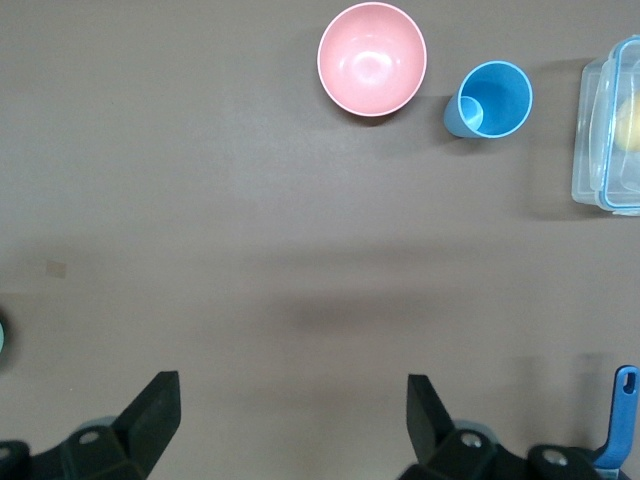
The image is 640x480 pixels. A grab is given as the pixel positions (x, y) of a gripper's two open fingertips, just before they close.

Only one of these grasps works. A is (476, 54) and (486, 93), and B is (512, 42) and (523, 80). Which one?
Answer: A

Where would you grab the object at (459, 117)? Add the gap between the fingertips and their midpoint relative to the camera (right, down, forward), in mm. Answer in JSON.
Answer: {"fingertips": [[460, 71], [468, 147]], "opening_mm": 90, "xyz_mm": [172, -160, 468]}

